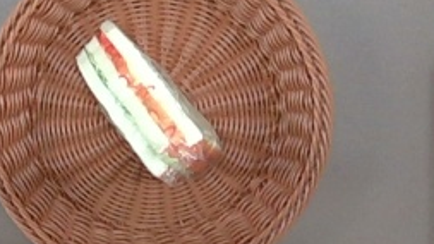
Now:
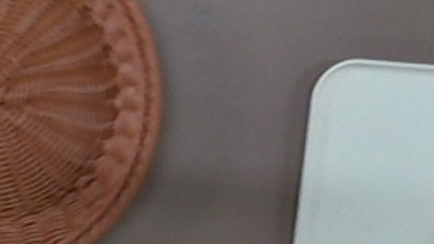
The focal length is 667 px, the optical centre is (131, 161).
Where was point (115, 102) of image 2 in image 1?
[278, 106]
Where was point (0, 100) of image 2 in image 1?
hidden
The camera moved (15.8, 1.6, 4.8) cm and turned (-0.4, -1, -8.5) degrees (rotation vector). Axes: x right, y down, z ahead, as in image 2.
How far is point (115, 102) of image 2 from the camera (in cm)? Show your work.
Same point in image 1: (278, 106)
Lens distortion: small
Corrected for the turn = (278, 106) rotated by (0.4, 1, 8.5) degrees = (297, 124)
Shift in x = 297 - 115 = 182 px
Pixels from centre = 297 - 131 = 166 px
Depth = (focal length * move right - pixels from centre * move ahead) / shift = (667 * 15.8 - 166 * 4.8) / 182 = (10538.6 - 796.8) / 182 = 9741.8 / 182 = 53.5 cm
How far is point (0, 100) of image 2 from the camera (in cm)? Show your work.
Same point in image 1: hidden, so can't triangulate
Depth: about 54.2 cm
